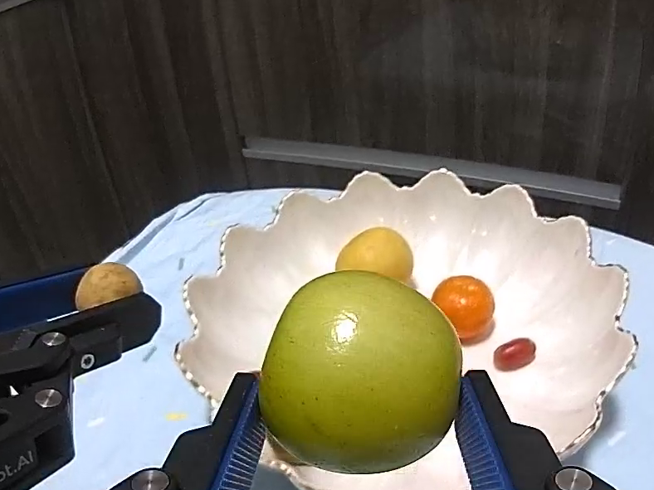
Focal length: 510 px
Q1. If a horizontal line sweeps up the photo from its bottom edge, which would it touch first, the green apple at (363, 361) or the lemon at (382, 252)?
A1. The green apple

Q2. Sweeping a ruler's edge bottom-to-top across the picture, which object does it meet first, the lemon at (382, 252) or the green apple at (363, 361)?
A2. The green apple

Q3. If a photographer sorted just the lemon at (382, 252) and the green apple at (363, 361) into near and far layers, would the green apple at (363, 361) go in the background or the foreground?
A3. The foreground

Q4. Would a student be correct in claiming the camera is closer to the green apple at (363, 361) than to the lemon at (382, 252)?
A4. Yes

